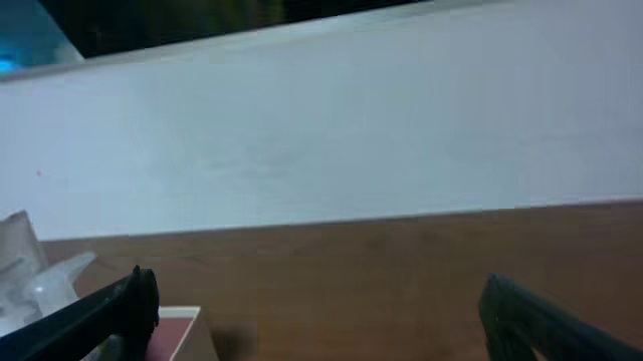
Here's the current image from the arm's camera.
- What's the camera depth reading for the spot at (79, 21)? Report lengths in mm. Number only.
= 653
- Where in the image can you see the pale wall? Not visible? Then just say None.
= (332, 130)
